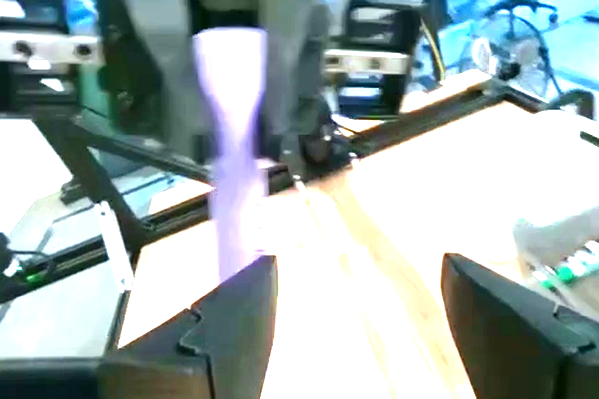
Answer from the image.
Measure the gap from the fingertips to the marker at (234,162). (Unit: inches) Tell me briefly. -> Something like 1.9 in.
